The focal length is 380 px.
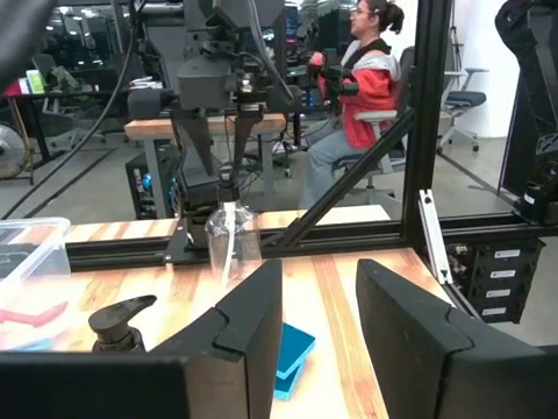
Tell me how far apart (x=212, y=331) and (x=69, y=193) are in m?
3.670

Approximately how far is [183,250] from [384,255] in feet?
1.124

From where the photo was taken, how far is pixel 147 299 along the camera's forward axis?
25.5 cm

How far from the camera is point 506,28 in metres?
0.588

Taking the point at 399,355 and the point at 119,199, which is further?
the point at 119,199

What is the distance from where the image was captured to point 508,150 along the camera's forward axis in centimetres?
273.1

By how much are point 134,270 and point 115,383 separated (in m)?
0.654

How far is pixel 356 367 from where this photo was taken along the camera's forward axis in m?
0.422

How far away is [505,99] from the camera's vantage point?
3.471 metres

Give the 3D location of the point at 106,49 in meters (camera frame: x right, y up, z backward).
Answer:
(-1.963, 1.819, -4.317)

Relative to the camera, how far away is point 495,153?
3.605 metres

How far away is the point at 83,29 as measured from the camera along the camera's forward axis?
165.36 inches

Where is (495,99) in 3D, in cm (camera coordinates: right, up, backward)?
(207.1, 104.9, -353.2)

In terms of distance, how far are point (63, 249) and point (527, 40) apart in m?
0.732

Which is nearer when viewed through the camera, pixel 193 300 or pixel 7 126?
pixel 193 300

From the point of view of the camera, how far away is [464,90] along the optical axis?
144.85 inches

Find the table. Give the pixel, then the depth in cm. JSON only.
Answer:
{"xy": [329, 283], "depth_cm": 57.5}

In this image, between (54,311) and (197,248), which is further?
(197,248)
